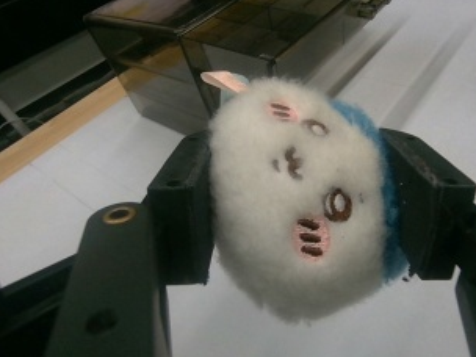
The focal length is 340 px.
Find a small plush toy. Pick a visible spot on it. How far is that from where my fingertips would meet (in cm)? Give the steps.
Where the fingertips would meet: pixel (295, 164), depth ≈ 10.8 cm
Small plush toy: pixel (306, 210), depth ≈ 8.5 cm
Forward = object depth − fingertip depth = 8.5 − 10.8 = -2.3 cm
Right of the fingertips ≈ 0.2 cm
Down from the fingertips ≈ 1.3 cm
Straight-line distance = √(forward² + right² + down²) = √((-2.3)² + 0.2² + 1.3²) = 2.6 cm
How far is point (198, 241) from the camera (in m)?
0.080
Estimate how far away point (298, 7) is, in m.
0.278
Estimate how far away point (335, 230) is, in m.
0.085
